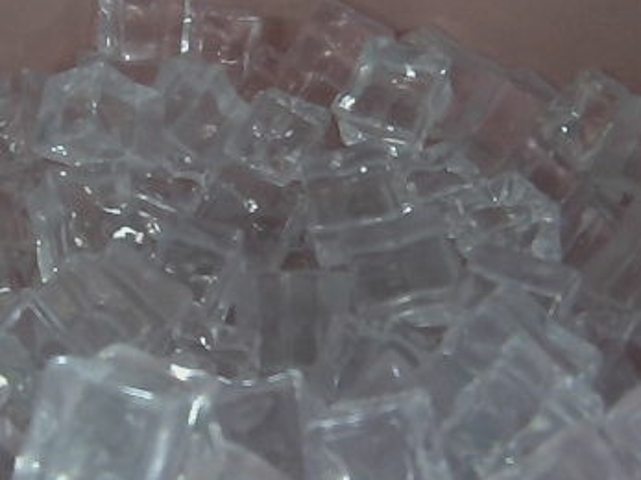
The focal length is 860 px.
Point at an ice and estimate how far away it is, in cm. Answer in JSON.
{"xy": [106, 455], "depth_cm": 14.0}
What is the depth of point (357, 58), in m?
0.23
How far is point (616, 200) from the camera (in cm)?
19.4
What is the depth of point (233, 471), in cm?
13.8
